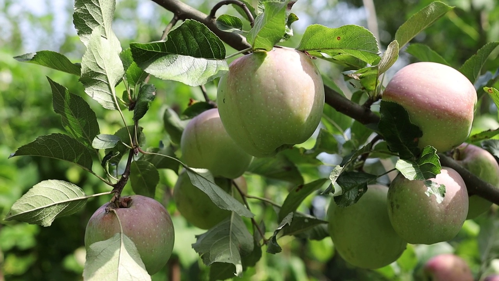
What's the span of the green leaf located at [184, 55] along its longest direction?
~6.4 cm
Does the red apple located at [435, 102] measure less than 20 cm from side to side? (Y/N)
Y
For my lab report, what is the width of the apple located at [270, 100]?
~7.8 cm
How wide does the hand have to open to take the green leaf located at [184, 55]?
~4.4 cm
